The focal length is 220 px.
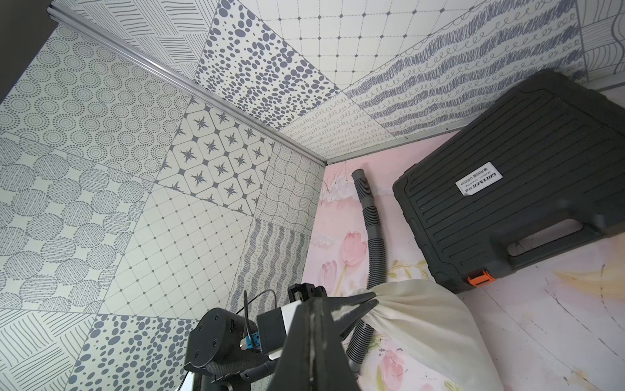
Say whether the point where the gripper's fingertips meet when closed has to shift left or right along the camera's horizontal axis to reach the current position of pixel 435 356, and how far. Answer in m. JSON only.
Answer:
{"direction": "right", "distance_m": 0.201}

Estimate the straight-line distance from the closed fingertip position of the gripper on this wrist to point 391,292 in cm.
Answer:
29.0

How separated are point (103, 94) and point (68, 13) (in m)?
0.196

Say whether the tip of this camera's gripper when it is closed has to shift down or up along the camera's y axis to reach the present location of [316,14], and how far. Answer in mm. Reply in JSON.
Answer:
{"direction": "up", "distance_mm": 380}

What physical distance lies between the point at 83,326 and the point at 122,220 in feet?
0.863

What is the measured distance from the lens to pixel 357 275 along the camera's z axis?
0.691 metres

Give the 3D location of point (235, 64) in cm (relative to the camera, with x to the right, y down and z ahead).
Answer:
(-21.2, -33.6, 62.5)

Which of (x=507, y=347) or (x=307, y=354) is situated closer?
(x=307, y=354)

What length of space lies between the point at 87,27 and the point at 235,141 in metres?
0.476

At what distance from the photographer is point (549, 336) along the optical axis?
35.7 centimetres

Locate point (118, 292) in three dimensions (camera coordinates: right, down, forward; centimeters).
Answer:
(-53.8, 26.6, 61.2)

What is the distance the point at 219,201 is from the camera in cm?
79.0

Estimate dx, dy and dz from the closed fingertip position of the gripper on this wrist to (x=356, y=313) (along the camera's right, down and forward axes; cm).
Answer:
(5.6, 8.9, 17.1)

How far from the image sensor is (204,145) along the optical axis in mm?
778

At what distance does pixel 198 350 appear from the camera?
254 millimetres

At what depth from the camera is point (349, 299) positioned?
27.1cm

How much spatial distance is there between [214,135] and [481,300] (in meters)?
0.879

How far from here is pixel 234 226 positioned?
0.816 metres

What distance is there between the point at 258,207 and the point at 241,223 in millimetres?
89

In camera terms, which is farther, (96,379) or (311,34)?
(96,379)

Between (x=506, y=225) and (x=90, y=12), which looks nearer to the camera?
(x=506, y=225)

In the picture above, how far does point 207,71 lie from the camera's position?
0.685 metres

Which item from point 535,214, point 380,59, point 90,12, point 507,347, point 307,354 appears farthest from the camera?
point 90,12

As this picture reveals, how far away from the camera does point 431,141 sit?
0.637 m

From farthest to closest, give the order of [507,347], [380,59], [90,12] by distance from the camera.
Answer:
1. [90,12]
2. [380,59]
3. [507,347]

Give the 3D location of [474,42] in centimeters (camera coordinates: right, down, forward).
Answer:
(31.0, -25.9, 41.0)

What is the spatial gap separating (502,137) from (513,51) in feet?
0.477
